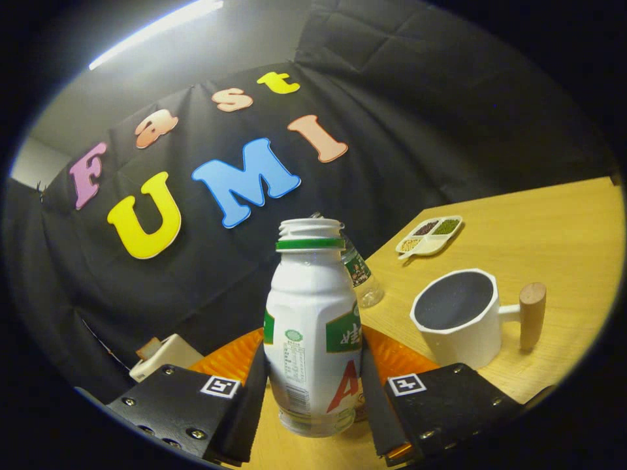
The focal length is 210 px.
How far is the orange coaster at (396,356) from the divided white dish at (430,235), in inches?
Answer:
19.4 in
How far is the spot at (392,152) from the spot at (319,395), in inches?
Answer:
43.7 in
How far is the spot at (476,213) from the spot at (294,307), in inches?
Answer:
24.2 in
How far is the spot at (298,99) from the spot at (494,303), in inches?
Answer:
49.7 in
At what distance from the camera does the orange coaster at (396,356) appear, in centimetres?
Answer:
9.0 cm
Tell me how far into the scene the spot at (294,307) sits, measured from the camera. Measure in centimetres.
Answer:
9.6 cm
